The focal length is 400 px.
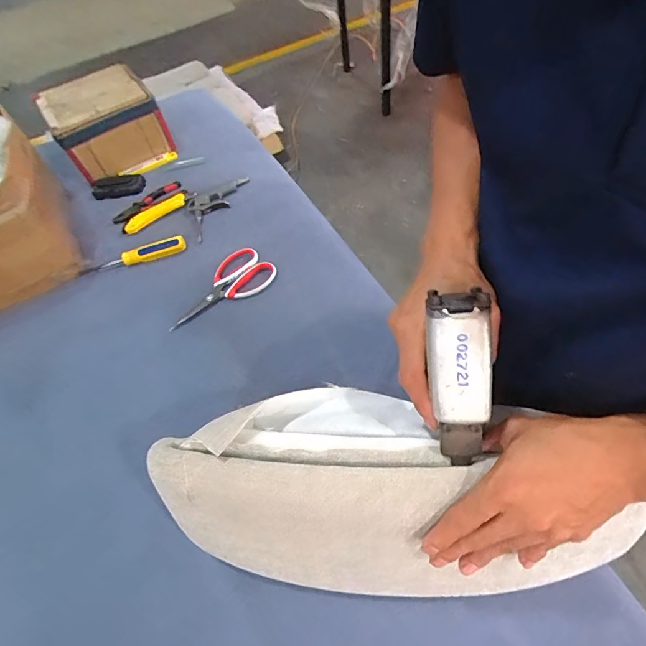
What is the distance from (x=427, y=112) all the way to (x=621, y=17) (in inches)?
78.92

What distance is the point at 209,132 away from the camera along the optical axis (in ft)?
3.055

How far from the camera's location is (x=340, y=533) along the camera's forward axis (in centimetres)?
34.1

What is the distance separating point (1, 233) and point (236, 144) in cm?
51.4

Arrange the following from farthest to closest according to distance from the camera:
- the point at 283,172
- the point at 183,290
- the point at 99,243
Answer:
the point at 283,172 > the point at 99,243 > the point at 183,290

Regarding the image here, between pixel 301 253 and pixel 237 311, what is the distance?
16.0 centimetres

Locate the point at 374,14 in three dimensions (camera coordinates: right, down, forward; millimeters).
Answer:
(236, -1417, 1839)

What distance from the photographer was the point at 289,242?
0.735m

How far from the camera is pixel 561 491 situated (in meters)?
0.264

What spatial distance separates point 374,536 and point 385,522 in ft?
0.082

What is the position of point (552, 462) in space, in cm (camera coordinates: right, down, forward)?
(15.4, 9.3, 26.9)

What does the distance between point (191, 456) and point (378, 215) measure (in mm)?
1652

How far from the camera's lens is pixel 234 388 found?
0.575m

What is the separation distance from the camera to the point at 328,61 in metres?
2.401

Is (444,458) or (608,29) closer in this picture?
(608,29)

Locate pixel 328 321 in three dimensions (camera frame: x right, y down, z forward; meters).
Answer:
(0.009, -0.002, 0.633)

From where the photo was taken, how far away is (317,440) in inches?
13.16

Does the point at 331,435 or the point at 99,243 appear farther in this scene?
the point at 99,243

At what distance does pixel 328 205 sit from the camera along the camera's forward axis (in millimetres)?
2111

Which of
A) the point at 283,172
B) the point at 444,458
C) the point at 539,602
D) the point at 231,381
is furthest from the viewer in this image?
the point at 283,172

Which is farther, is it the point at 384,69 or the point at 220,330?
the point at 384,69

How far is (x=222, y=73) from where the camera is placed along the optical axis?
220.9cm

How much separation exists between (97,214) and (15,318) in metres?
0.257
